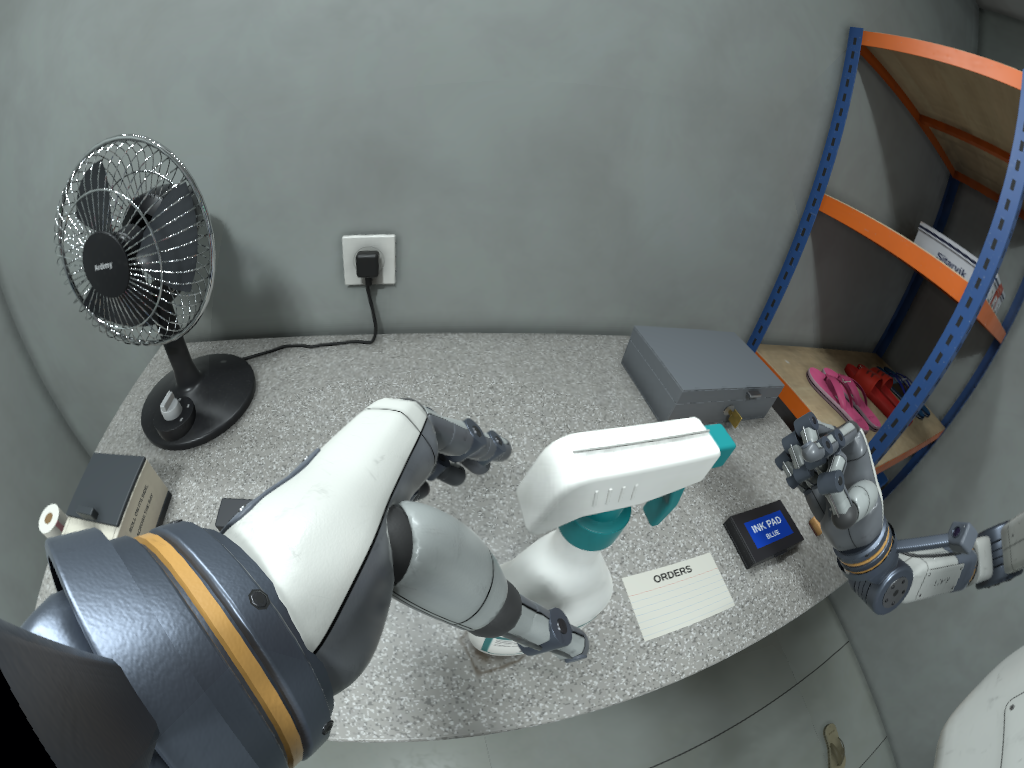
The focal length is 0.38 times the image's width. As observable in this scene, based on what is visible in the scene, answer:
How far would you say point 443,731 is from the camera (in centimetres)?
22.6

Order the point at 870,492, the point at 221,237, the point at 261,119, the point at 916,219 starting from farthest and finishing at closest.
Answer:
the point at 916,219, the point at 221,237, the point at 261,119, the point at 870,492

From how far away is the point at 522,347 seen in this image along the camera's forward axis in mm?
673

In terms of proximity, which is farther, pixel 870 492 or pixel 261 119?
pixel 261 119

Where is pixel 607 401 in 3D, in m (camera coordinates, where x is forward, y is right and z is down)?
(0.590, 0.149, 0.027)

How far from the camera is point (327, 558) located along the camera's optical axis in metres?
0.066

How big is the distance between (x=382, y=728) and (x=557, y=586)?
22.0 centimetres

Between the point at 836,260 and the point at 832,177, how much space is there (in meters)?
0.252

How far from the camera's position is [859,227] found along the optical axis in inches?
19.55

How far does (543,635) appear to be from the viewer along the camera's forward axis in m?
0.120

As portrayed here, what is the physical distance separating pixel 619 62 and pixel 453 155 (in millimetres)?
294

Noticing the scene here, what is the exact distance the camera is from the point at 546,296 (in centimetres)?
67.3

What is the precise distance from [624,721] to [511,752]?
0.373m

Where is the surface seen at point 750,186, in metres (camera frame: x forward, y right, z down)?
(0.581, 0.463, -0.383)

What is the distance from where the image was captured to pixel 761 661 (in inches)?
39.36

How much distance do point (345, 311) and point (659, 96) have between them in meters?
0.631

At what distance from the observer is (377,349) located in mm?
612

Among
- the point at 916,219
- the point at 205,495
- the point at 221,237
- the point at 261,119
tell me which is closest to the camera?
the point at 205,495

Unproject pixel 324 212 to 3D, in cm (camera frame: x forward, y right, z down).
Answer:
(49.3, -28.1, -25.7)

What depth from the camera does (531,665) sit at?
0.936 ft

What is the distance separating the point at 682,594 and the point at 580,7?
2.521 feet

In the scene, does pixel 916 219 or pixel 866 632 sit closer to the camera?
pixel 916 219

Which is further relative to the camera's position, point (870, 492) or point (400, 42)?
point (400, 42)
